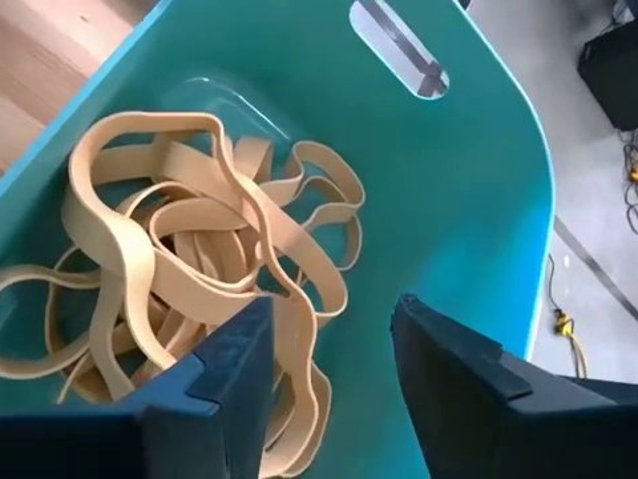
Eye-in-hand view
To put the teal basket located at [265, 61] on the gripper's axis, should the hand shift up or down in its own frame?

up

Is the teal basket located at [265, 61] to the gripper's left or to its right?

left

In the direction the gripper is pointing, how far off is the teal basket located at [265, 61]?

0.146m

